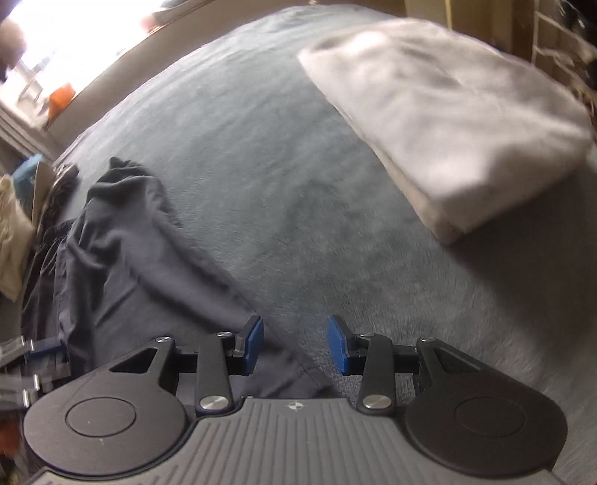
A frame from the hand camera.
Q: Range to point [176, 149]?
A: 37.1 centimetres
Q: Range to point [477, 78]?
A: 16.2 centimetres
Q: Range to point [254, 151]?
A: 29.9 centimetres
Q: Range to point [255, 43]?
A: 52.1 centimetres
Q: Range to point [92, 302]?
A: 28.0 centimetres
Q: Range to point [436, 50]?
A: 18.3 centimetres
